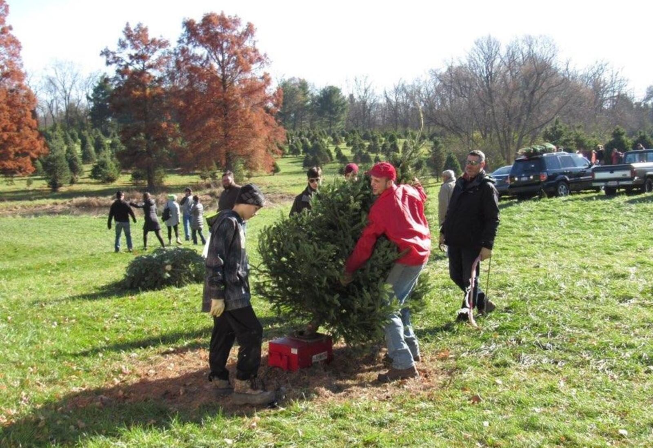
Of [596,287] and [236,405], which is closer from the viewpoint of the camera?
[236,405]

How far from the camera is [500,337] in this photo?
21.1 ft

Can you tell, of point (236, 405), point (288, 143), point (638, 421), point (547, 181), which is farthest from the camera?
point (288, 143)

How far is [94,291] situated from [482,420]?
9285 mm

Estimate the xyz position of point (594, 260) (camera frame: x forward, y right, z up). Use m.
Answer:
(10.23, 4.62, -0.63)

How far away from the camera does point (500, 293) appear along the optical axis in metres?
8.22

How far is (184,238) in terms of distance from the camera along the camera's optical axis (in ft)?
77.4

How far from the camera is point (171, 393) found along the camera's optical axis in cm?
550

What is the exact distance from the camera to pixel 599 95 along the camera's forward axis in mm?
67500

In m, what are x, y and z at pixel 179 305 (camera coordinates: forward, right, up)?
(9.59, -2.37, -1.32)

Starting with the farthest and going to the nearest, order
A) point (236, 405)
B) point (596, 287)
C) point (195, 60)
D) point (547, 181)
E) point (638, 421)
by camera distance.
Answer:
point (195, 60), point (547, 181), point (596, 287), point (236, 405), point (638, 421)

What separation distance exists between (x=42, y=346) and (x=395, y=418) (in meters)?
4.86

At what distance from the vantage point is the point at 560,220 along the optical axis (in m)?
15.7

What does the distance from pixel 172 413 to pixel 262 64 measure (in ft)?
146

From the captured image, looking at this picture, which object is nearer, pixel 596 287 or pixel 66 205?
pixel 596 287

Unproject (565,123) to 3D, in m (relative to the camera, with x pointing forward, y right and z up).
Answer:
(56.75, 22.78, 9.65)

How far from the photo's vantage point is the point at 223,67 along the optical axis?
45625mm

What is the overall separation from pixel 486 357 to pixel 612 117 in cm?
6984

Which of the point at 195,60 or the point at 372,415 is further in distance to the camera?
the point at 195,60

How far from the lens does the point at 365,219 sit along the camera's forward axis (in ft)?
18.4

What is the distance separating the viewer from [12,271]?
1672cm

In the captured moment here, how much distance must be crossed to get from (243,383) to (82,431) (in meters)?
1.31

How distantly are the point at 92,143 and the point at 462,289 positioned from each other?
6215 cm
